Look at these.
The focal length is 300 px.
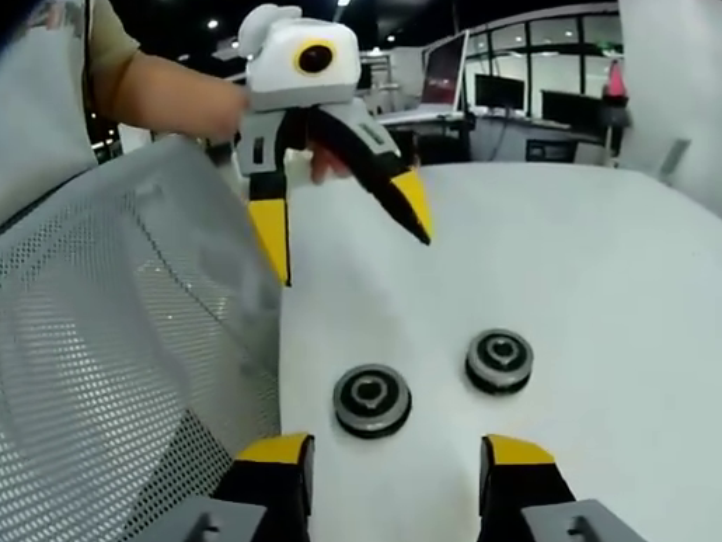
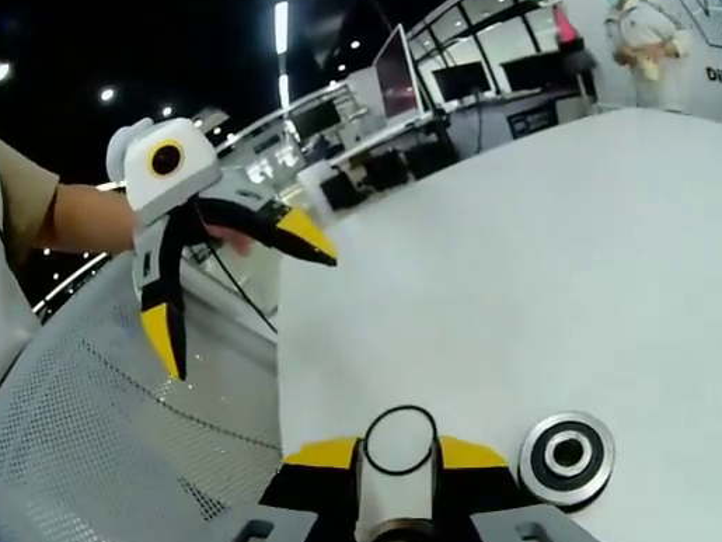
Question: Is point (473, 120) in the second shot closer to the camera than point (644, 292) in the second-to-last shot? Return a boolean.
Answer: False

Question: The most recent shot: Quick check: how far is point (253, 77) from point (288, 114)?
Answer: About 91.3 centimetres

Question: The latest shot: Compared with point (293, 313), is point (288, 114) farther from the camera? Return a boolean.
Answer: True

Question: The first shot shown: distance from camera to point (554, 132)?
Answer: About 156.8 centimetres

